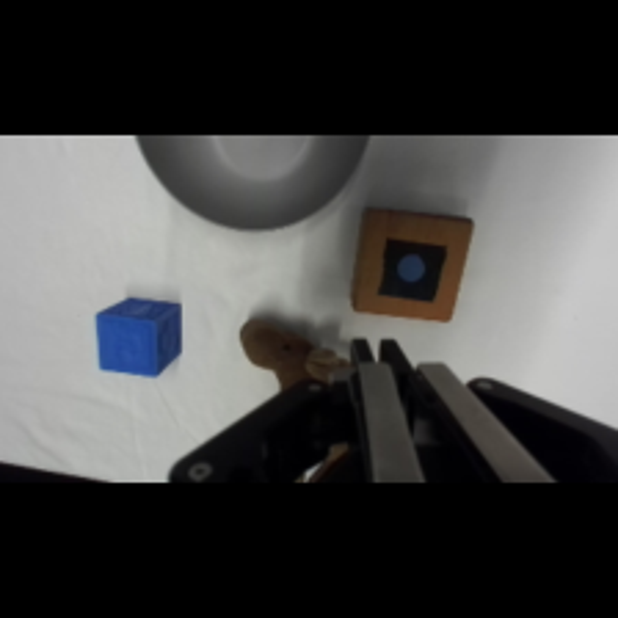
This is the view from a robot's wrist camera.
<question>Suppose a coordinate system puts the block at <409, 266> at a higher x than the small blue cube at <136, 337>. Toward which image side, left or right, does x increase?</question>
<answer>Right.</answer>
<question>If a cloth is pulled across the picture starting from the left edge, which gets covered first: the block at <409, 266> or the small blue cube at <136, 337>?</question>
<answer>The small blue cube.</answer>
